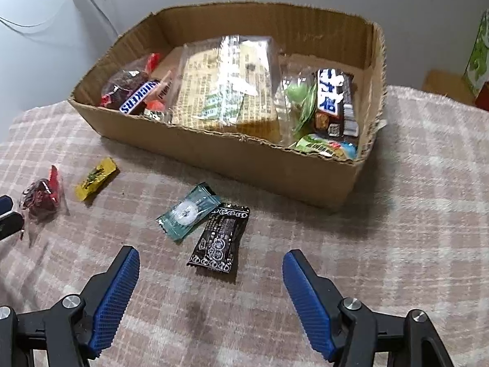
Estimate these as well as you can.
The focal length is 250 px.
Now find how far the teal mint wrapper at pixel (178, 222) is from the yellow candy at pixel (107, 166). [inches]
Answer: 3.9in
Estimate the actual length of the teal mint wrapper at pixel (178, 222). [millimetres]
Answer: 46mm
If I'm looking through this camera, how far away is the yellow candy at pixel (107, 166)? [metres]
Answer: 0.230m
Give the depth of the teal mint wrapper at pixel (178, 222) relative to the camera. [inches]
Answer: 7.2in
